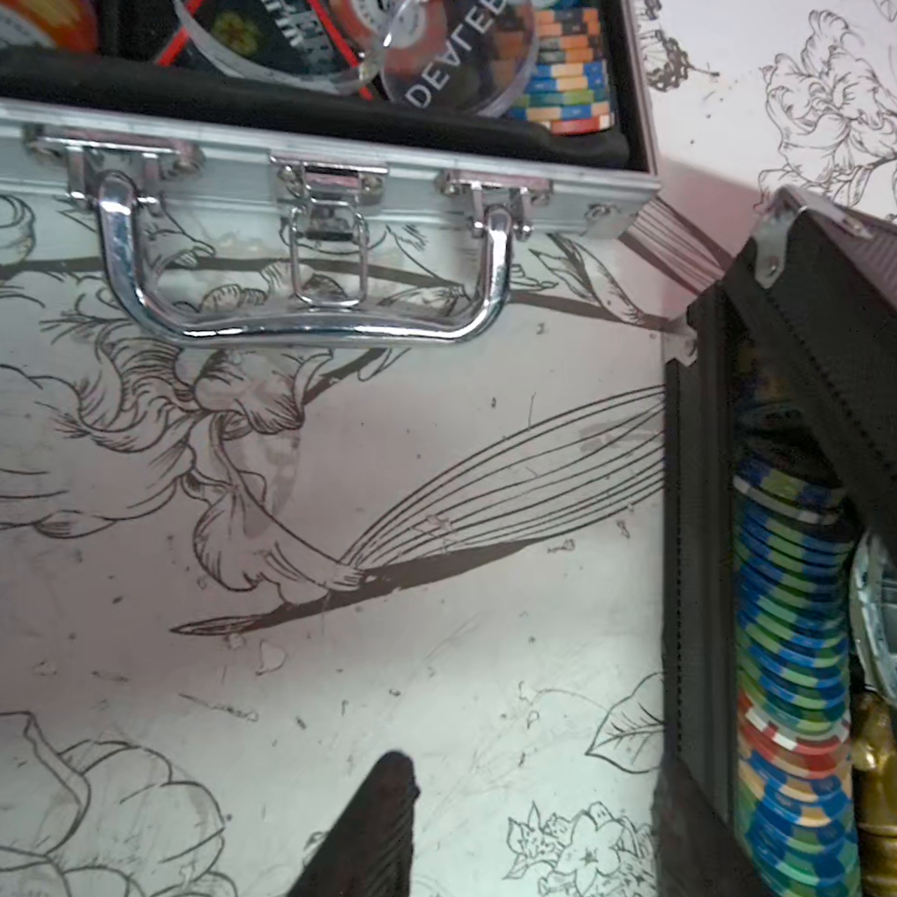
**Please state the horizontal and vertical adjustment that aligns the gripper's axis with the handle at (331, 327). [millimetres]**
You'd move 58 millimetres left and 41 millimetres up.

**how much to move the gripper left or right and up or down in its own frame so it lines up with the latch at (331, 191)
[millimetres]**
It's 54 millimetres left and 74 millimetres up.

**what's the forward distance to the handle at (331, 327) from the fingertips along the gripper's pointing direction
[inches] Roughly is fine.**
Around 4 inches to go.

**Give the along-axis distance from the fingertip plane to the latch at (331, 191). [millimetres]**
106 millimetres along the approach axis.

